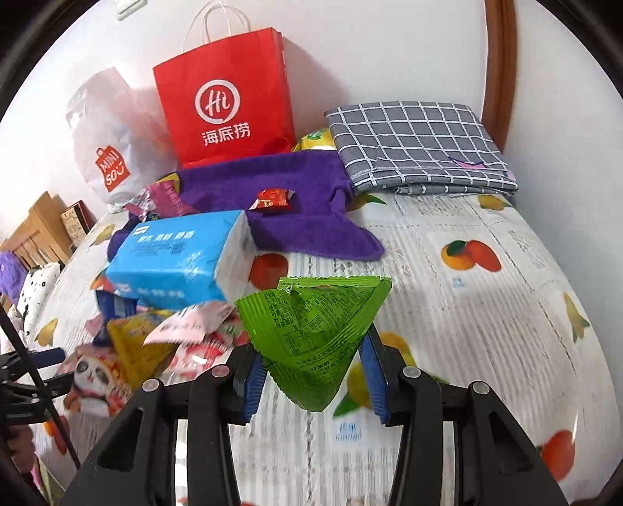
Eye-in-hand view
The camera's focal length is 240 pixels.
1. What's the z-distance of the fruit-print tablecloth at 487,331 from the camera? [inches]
6.6 in.
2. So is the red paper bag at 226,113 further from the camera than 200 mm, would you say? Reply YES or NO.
YES.
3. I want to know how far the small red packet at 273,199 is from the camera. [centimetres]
29.1 cm.
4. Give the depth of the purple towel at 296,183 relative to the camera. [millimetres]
360 mm.
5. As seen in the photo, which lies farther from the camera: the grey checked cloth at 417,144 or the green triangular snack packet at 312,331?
The grey checked cloth.
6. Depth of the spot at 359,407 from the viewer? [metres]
0.141 m.
